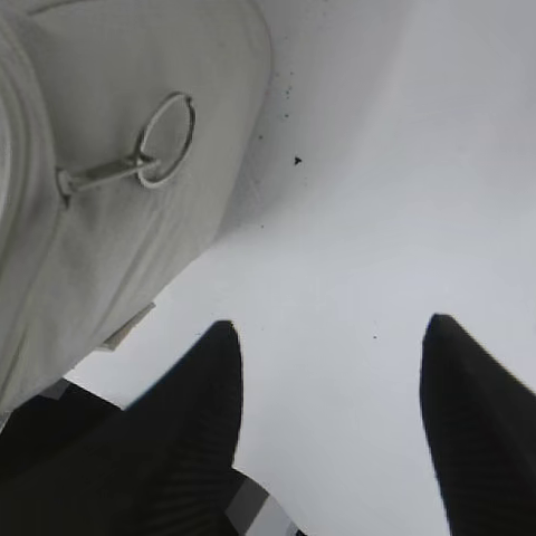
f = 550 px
(1) Tell me whether the bag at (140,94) sits left of the fingers. Return a boolean.
Solution: true
(2) wrist camera: gripper needs up or down to point at the bag?
Solution: up
(3) From the fingertips, how far forward (along the gripper axis) is the bag? Roughly is fine.
Solution: approximately 6 cm
